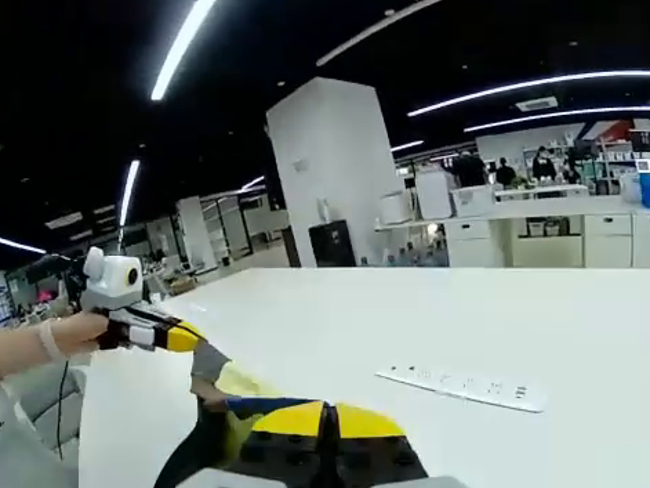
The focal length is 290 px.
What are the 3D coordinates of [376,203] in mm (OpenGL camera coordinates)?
(563, 445, -3172)

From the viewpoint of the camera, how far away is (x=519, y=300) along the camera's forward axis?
577mm

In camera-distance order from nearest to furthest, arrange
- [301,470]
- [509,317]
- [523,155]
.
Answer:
[301,470] < [509,317] < [523,155]

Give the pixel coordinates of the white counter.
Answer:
(584,466)

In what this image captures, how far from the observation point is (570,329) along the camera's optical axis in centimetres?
38.7

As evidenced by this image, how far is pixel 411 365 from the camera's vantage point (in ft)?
1.526

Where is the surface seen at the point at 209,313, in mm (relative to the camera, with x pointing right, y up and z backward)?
(-476, -278, -1105)

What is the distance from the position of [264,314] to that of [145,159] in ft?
13.574

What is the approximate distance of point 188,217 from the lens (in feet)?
16.958

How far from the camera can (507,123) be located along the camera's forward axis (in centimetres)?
489.8

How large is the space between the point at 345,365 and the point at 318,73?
11.007 ft

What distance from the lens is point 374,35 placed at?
7.815 feet

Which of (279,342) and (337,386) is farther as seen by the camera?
(279,342)

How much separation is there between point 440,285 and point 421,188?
1.734 metres

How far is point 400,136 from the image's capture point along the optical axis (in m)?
5.397

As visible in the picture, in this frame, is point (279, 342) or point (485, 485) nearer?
point (485, 485)

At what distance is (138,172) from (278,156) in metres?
2.594

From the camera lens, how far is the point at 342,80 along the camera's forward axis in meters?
3.180
